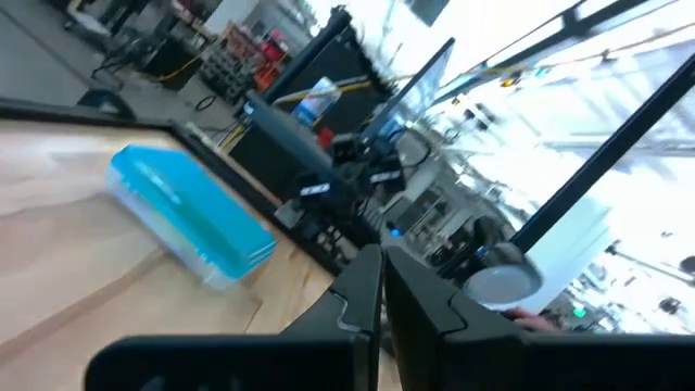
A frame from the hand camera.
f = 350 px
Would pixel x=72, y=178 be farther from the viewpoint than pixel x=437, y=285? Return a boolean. true
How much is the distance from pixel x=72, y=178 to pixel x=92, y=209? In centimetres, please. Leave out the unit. 4.6
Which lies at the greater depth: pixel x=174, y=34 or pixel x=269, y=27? pixel x=269, y=27
